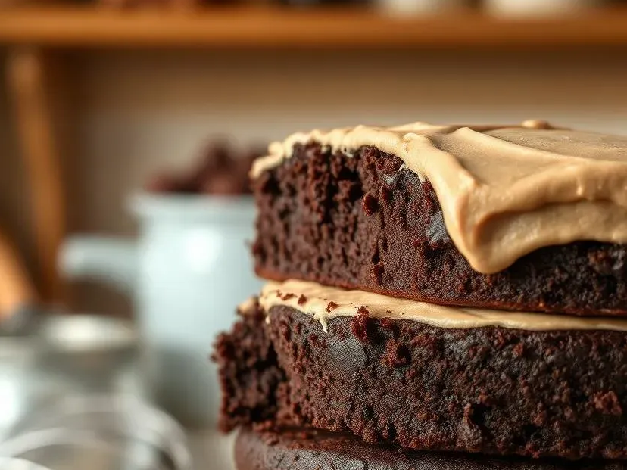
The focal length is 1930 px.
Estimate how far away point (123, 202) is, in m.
1.192
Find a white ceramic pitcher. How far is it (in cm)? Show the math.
Location: (178, 288)
Endpoints: (169, 195), (191, 426)
Apparent size = √((191 − 169)² + (426 − 195)²) = 232 px
True size ≈ 12.2 cm
Depth = focal length × true size ÷ apparent size = 1930 × 12.2 ÷ 232 = 101.5 cm
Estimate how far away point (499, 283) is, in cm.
61.1
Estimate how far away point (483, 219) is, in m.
0.602
